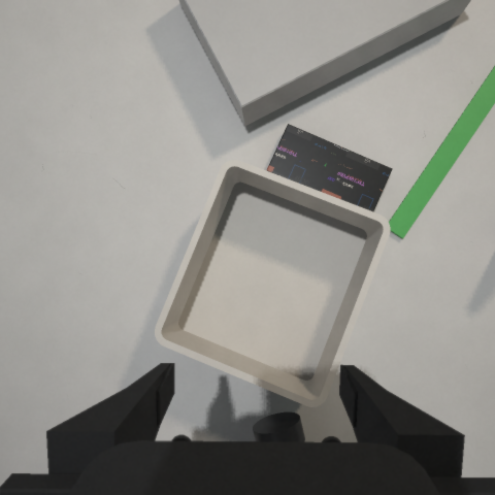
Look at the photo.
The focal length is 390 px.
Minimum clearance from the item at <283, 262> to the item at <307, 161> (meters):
0.004
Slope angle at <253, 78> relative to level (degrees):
0
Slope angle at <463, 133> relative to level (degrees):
0
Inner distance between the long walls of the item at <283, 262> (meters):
0.100
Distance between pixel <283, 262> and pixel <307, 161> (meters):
0.072
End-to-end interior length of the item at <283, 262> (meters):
0.111
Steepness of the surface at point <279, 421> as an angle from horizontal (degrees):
90
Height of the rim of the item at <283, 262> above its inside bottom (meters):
0.041
